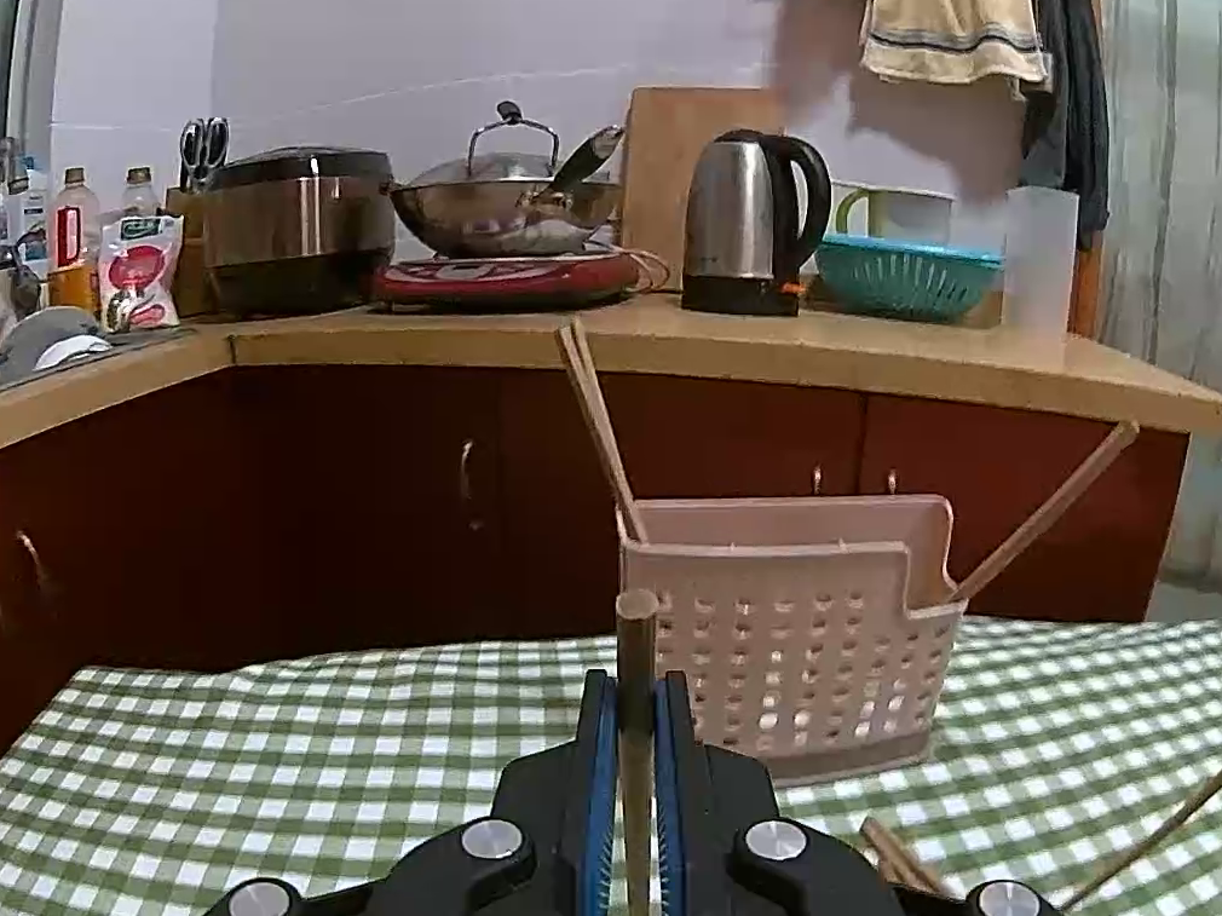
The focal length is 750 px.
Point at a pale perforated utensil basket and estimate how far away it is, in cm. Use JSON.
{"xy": [789, 651], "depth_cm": 35.6}
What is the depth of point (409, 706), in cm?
44.5
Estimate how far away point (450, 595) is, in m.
0.851
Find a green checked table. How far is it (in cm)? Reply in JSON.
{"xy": [154, 821], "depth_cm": 32.1}
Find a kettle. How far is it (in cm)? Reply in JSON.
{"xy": [753, 222], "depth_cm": 83.7}
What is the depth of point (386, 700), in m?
0.452
